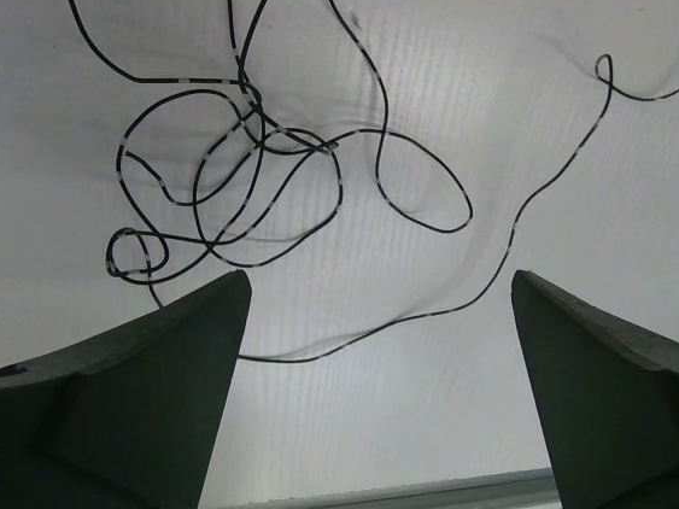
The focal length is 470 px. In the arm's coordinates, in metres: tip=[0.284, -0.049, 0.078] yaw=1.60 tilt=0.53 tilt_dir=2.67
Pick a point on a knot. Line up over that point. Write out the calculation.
Knot: at (261, 147)
Spot straight below the gripper: (335, 201)
Offset right in the image ≈ -0.030 m
Offset up in the image ≈ 0.028 m
Image right, in the arm's axes = (cos(yaw), sin(yaw)) = (cos(1.60), sin(1.60)) = (-0.029, 1.000)
Image up, in the arm's axes = (-sin(yaw), cos(yaw)) = (-1.000, -0.029)
Move = offset right × image right + offset up × image up = -0.030 × (-0.029, 1.000) + 0.028 × (-1.000, -0.029) = (-0.027, -0.031) m
Goal = tip + move = (0.284, -0.049) + (-0.027, -0.031) = (0.257, -0.080) m
Length of the move = √((-0.027)² + (-0.031)²) = 0.041 m
Already lined up (within 0.02 m)? 0.041 ≥ 0.02, so no
